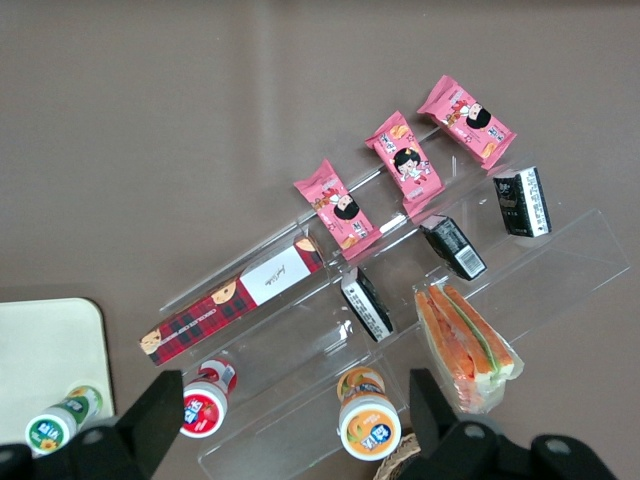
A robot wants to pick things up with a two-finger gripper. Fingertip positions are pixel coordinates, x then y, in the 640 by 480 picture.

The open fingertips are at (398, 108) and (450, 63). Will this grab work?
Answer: No

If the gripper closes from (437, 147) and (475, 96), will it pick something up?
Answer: Yes

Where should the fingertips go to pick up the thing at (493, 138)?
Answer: [[439, 152], [488, 105]]

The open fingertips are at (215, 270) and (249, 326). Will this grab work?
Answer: Yes

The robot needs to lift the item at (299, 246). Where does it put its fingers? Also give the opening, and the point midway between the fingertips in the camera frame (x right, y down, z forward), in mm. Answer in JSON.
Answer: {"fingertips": [[221, 275], [249, 318]], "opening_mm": 63, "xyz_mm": [-110, 70, 480]}

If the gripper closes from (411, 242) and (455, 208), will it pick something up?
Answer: Yes

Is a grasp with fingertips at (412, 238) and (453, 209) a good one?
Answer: Yes

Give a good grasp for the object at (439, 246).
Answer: [[413, 239], [486, 261]]

